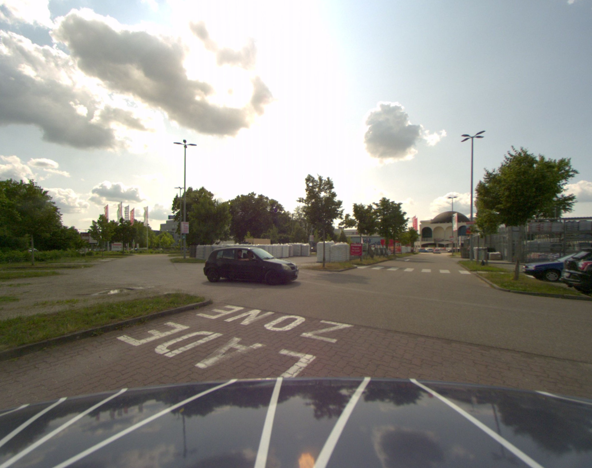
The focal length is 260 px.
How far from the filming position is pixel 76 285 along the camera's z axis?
969 cm

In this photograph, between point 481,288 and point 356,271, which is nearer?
point 481,288

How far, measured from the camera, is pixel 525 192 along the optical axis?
10777mm

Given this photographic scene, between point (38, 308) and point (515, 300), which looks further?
point (515, 300)

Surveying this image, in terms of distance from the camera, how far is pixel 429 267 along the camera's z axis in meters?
21.2

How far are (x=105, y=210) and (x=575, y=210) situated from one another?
107205 mm

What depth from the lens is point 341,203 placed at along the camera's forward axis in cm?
1562

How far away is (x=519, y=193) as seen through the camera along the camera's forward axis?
10.8 metres

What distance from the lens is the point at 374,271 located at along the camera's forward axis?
17422 mm

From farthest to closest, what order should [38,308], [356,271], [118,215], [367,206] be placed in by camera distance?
[118,215]
[367,206]
[356,271]
[38,308]

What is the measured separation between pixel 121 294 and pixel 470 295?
38.5 ft

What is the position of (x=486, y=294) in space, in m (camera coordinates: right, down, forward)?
(6.53, 2.12, 9.28)

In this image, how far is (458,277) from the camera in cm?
1455

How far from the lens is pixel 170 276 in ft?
43.5

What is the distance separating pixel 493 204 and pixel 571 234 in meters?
26.1

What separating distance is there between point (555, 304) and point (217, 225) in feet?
92.1

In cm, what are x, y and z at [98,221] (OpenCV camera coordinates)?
(-2878, -179, 3589)

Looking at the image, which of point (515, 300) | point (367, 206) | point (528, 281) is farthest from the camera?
point (367, 206)

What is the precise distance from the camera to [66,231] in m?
37.9

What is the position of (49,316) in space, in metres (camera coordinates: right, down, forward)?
(-5.43, 1.80, 5.25)

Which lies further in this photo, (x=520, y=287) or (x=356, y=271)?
(x=356, y=271)

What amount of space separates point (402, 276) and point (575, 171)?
2856 inches

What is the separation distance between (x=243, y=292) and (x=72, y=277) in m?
10.5
